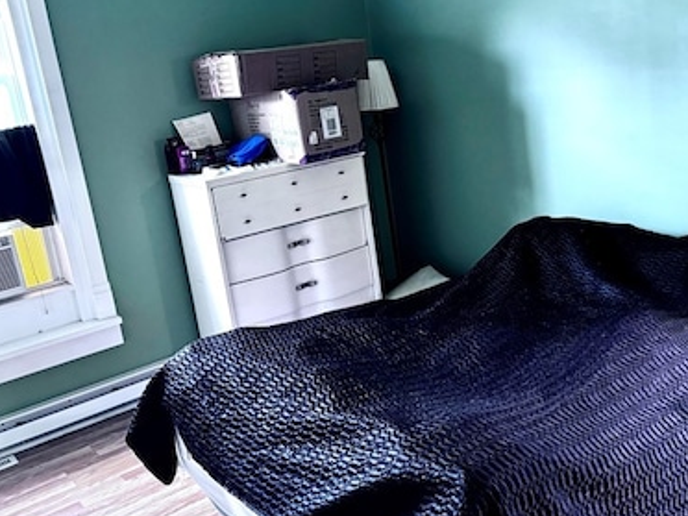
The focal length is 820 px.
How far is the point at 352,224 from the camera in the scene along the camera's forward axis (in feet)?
12.0

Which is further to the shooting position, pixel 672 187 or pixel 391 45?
pixel 391 45

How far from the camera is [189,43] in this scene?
3.54 meters

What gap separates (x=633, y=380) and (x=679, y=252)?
779 mm

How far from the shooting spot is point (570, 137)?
10.6 feet

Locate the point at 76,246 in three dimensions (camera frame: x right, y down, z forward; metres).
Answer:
(-1.10, -0.05, 3.40)

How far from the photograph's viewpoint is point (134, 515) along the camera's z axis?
2753 millimetres

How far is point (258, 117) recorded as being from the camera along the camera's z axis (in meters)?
3.52

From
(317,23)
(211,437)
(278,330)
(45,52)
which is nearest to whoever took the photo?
(211,437)

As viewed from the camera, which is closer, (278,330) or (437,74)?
(278,330)

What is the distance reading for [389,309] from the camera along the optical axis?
2.74m

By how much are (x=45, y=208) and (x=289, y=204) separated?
3.17 feet

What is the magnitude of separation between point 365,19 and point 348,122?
831 mm

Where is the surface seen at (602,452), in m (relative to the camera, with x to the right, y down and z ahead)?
(0.56, 0.42, 1.78)

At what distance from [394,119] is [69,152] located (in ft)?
5.06

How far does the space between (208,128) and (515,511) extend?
95.4 inches

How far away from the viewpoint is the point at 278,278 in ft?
11.4

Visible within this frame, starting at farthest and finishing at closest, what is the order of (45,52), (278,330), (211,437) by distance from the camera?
(45,52) > (278,330) > (211,437)

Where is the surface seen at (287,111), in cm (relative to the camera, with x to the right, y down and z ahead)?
(-23, -59, 331)

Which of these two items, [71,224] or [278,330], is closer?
[278,330]

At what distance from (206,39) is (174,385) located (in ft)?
5.87

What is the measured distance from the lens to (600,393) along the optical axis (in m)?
2.05

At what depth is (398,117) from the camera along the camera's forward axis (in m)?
3.98
